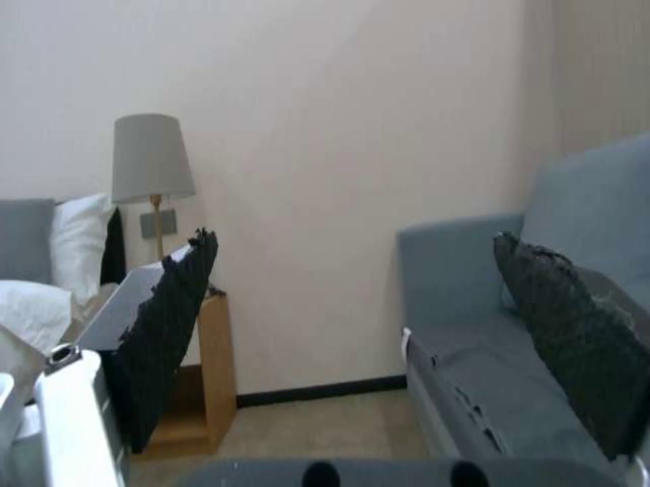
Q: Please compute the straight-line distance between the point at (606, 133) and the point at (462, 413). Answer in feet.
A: around 3.7 ft
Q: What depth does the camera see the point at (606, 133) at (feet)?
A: around 4.1 ft
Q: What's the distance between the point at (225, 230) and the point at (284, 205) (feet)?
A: around 1.0 ft
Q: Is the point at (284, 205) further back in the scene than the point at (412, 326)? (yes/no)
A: yes
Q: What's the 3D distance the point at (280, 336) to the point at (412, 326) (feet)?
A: around 2.1 ft
